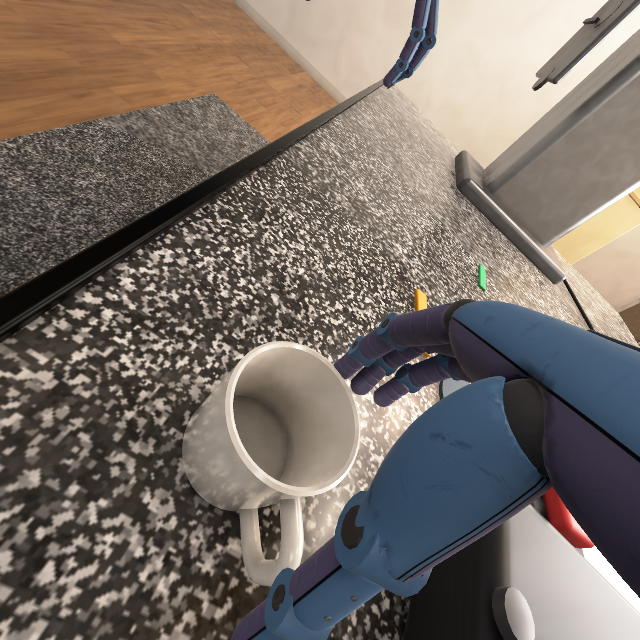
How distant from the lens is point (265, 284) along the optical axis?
1.147 feet

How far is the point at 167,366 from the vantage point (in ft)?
0.803

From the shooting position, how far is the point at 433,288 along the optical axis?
1.944ft

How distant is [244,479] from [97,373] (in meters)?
0.127

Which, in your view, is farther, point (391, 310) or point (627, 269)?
point (627, 269)

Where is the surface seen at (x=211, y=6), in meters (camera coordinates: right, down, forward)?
(-1.017, -2.939, 3.141)

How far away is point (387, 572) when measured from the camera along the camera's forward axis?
0.290ft

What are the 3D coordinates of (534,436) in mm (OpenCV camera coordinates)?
(46, 25, 72)

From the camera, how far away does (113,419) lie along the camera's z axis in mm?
208

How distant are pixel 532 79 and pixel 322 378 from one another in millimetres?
4465

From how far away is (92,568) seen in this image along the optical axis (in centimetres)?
16.9

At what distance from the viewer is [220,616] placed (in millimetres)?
188

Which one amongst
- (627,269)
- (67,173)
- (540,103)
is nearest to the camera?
(67,173)

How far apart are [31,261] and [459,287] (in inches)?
48.20

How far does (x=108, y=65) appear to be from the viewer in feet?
5.836

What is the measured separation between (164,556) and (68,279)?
18.4 cm

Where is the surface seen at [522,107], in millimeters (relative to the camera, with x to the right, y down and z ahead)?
(2101, -2205, 3477)

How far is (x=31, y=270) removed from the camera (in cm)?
101.6

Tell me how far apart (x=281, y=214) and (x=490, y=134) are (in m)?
4.241

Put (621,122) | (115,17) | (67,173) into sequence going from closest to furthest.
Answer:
(621,122), (67,173), (115,17)

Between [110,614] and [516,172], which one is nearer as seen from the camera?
[110,614]

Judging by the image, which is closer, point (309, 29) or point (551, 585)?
point (551, 585)

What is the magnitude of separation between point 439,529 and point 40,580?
191 millimetres
